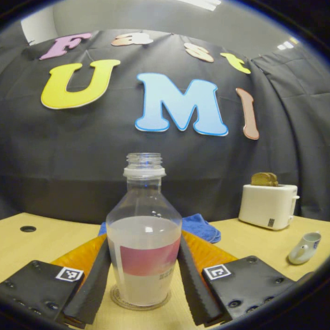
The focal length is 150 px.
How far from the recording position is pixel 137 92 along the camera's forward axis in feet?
1.79

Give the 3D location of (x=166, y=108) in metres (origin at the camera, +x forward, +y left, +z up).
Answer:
(0.560, -0.012, 0.257)

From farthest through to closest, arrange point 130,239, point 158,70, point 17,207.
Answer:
1. point 158,70
2. point 17,207
3. point 130,239

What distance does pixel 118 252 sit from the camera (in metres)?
0.09

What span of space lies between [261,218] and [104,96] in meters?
0.83

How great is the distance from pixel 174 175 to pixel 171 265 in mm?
450

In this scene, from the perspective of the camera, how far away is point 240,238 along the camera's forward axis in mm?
388

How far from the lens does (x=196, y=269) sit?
7.4 cm

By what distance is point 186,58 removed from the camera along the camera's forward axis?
64.8cm

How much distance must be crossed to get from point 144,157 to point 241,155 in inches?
26.02

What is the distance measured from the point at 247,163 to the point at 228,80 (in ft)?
1.83

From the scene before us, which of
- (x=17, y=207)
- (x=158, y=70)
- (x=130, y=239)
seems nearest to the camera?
(x=130, y=239)

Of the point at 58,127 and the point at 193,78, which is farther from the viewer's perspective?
the point at 193,78

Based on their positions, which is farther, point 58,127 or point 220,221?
point 220,221

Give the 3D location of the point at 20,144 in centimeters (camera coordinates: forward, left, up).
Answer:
(39.1, 58.9, 10.5)

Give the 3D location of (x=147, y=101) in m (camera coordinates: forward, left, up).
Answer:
(0.544, 0.061, 0.287)

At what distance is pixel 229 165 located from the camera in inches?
24.45

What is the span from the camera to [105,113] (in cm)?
50.2

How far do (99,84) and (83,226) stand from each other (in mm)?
660

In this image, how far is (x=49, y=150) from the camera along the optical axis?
0.43 metres

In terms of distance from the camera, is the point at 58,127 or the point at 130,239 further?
the point at 58,127

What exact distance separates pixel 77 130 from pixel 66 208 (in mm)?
339

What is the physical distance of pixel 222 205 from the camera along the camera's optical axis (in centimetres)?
59.9
